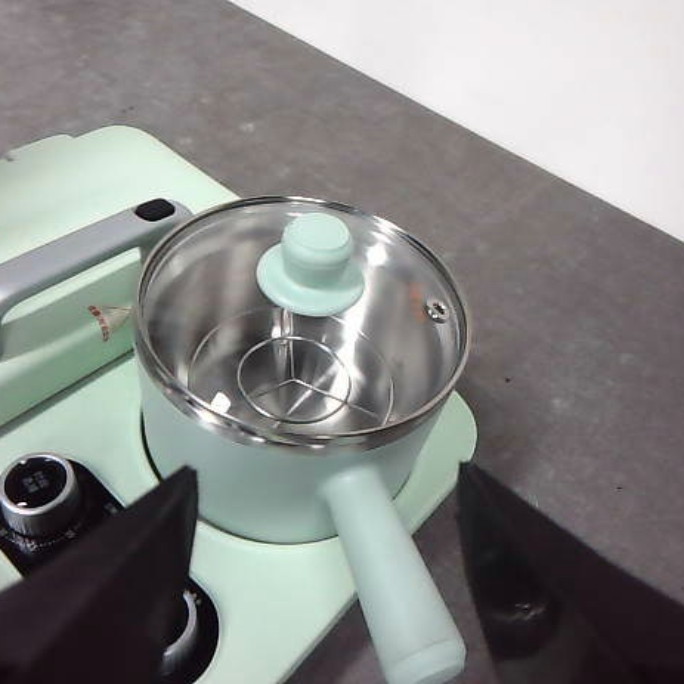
<question>Are my finger tips less than 360 millimetres off from the green knob? Answer yes or no.</question>
<answer>yes</answer>
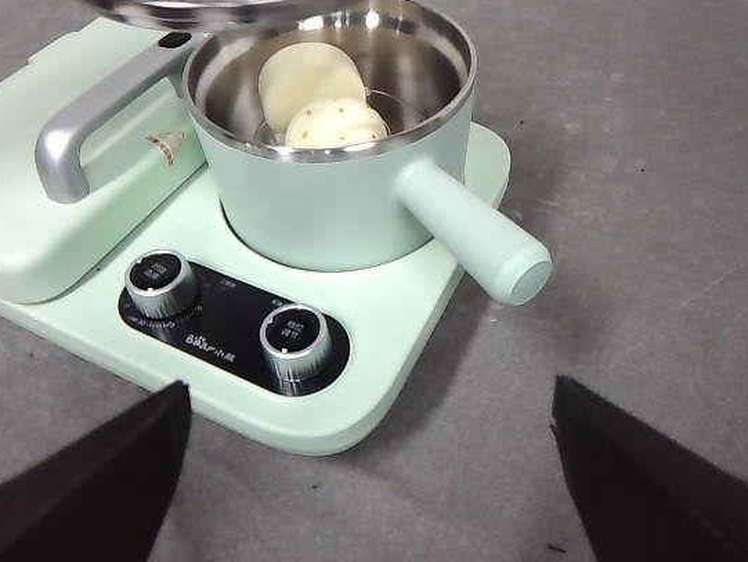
<question>Are my finger tips less than 400 millimetres off from the chrome handle @ (x=71, y=126)? Answer yes or no.</question>
<answer>yes</answer>
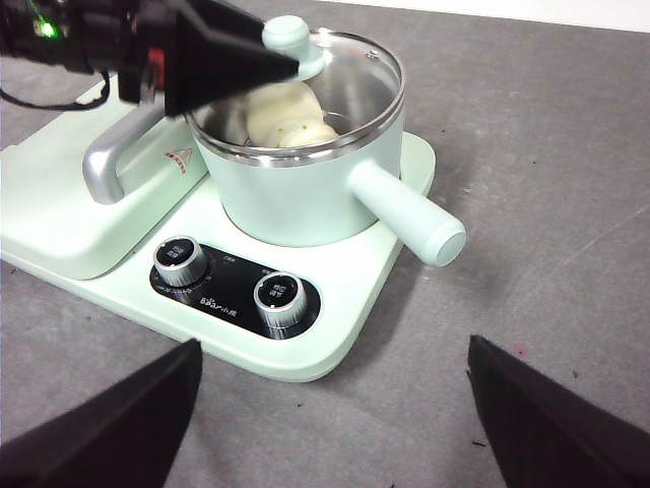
<question>Are my finger tips less than 500 millimetres off from the chrome handle @ (x=107, y=147)? Answer yes or no.</question>
<answer>yes</answer>
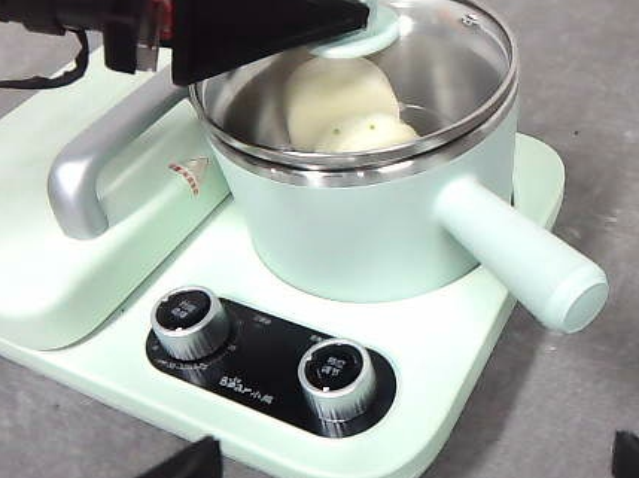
<question>Are my finger tips less than 500 millimetres off from the chrome handle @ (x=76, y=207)? Answer yes or no.</question>
<answer>yes</answer>
